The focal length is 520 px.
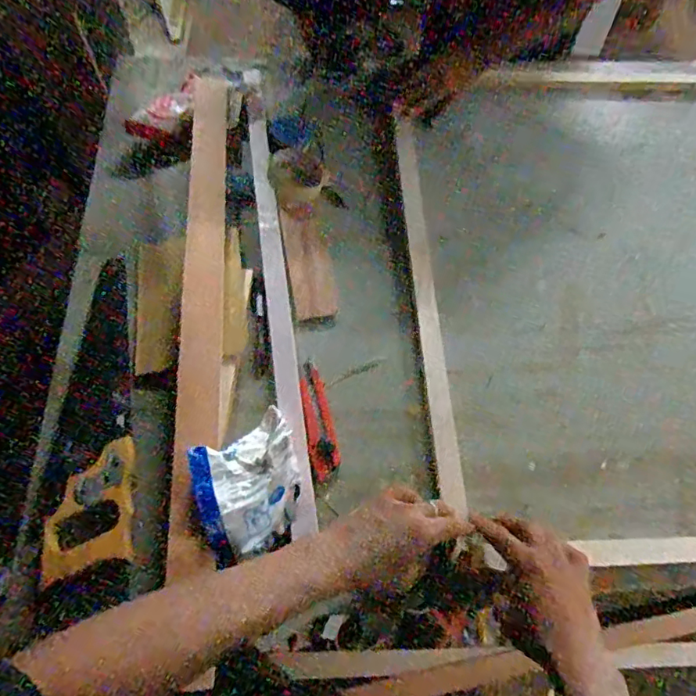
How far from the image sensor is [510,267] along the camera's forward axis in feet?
2.483

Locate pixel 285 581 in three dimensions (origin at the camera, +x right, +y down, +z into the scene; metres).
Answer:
(-0.052, 0.193, 0.433)

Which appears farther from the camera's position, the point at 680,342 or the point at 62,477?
the point at 680,342

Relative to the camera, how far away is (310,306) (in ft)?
2.274

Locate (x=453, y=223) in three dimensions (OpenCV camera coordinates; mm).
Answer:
(158, -186, 782)

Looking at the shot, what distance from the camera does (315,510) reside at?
22.42 inches

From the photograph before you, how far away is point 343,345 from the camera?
2.216ft

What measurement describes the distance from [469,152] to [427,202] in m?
0.141

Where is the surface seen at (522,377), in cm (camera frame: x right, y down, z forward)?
(22.4, 3.8, 67.5)

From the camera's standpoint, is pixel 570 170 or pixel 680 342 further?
pixel 570 170

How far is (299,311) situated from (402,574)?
0.348m

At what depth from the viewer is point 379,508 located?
491 mm

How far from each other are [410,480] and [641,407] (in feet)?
1.057

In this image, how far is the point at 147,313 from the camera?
2.194 feet

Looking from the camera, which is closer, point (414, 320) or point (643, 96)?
point (414, 320)

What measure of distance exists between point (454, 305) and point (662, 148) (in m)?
0.493

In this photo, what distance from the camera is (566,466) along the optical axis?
0.624m

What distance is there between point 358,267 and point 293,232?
0.349 ft

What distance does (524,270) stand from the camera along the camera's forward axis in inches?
29.79

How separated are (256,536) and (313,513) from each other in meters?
0.065

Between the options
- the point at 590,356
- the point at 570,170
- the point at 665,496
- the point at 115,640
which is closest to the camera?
the point at 115,640

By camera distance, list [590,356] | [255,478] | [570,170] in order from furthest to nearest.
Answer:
[570,170]
[590,356]
[255,478]

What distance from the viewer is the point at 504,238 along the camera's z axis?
782 millimetres
